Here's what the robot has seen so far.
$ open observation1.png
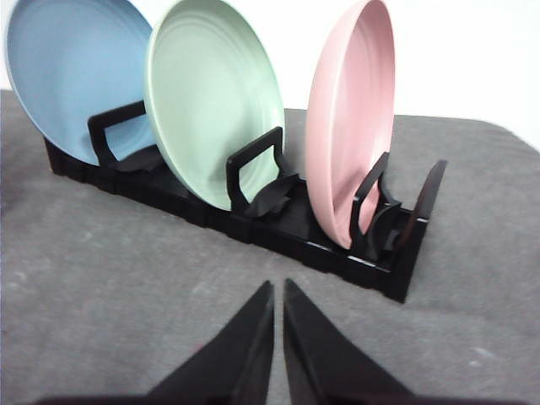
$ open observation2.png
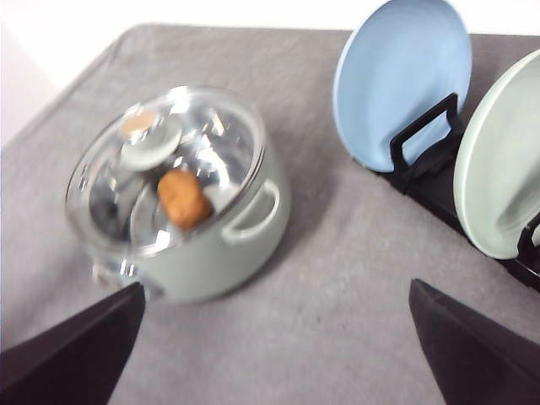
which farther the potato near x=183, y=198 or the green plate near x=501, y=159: the potato
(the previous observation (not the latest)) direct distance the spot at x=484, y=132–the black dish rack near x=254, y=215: 523 mm
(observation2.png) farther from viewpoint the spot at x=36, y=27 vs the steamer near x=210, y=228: the spot at x=36, y=27
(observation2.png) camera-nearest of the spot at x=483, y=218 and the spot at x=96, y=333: the spot at x=96, y=333
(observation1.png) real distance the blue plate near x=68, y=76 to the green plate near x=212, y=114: 164 mm
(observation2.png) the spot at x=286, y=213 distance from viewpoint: 448 mm
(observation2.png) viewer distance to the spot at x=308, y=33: 758 mm
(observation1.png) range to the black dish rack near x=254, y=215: 357 mm
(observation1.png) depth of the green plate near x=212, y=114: 386 mm
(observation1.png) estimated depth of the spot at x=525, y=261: 359 mm
